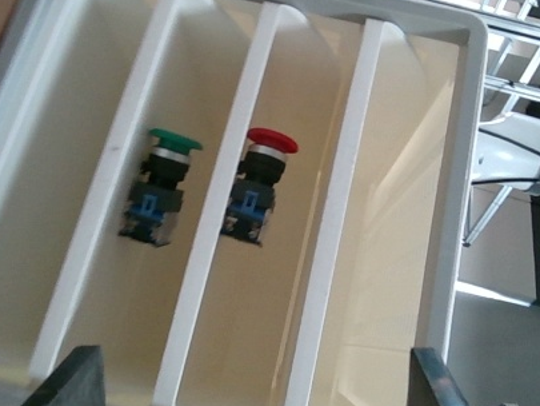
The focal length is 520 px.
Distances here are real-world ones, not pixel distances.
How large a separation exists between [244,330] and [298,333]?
29.2 centimetres

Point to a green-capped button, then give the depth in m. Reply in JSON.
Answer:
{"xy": [163, 188], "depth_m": 0.357}

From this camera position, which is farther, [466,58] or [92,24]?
[92,24]

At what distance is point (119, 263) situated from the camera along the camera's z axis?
353mm

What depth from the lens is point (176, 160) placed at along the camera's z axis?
1.175 feet

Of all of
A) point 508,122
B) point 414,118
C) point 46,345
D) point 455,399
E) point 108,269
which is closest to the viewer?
point 455,399

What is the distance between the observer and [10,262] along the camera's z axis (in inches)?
13.01

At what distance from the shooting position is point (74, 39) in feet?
1.147

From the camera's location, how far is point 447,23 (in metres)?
0.315

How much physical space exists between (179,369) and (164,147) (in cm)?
15.4

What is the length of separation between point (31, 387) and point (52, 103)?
17.7 centimetres

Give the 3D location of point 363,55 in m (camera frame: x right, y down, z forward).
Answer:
(0.058, -0.091, 0.312)

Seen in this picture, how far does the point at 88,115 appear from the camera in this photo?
0.389 meters

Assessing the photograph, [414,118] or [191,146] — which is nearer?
[191,146]

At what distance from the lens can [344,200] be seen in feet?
0.949

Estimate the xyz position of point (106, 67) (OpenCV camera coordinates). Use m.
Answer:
(-0.126, -0.104, 0.398)

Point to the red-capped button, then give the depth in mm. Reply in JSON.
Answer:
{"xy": [259, 188], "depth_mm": 348}

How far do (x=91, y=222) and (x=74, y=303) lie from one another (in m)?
0.045

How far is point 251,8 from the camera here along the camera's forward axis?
1.136ft
